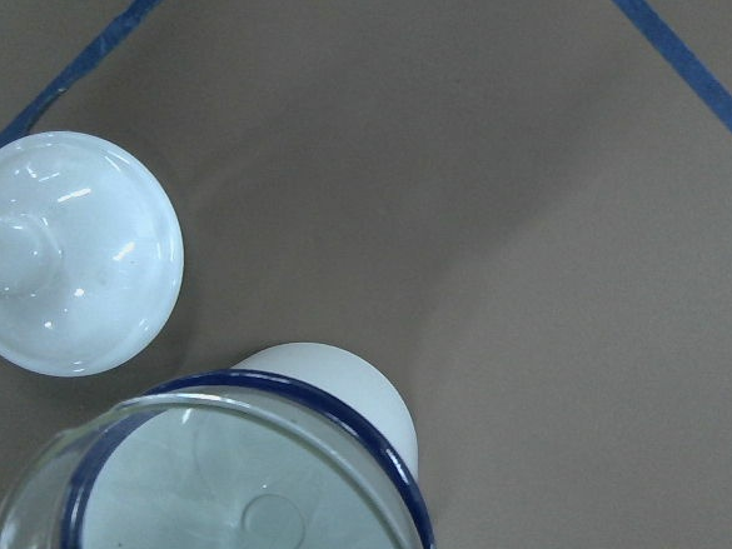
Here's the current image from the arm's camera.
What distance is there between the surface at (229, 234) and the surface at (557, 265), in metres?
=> Approximately 0.143 metres.
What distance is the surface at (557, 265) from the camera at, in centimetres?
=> Close to 24.5 centimetres.
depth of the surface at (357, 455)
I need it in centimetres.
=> The depth is 16.1 centimetres.
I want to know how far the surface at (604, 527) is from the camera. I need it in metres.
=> 0.247 metres or so.
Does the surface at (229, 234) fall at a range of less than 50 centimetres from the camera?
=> Yes
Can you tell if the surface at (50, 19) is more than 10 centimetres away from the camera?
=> Yes
